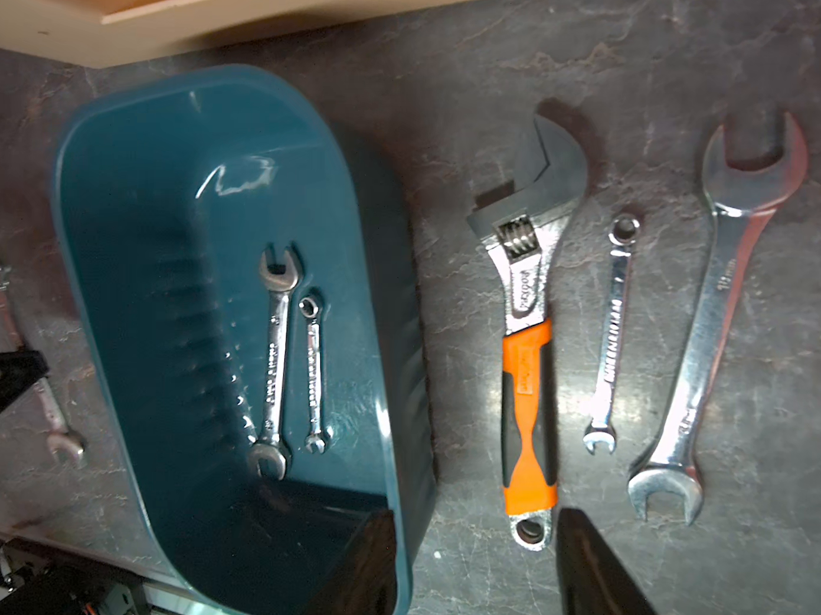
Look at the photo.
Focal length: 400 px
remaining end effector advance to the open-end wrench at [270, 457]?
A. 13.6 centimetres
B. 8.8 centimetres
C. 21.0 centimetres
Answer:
A
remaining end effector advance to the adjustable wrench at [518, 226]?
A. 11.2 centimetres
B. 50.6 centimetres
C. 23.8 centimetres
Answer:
A
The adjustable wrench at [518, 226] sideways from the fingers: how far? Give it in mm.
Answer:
20 millimetres to the right
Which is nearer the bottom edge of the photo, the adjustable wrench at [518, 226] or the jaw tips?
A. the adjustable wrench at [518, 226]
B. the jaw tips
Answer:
B
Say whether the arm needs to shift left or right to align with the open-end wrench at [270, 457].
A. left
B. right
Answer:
A
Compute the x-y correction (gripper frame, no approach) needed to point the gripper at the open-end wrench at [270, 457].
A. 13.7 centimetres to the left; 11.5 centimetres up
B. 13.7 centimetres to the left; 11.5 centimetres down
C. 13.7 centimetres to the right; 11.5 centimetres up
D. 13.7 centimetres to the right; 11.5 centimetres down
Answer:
B
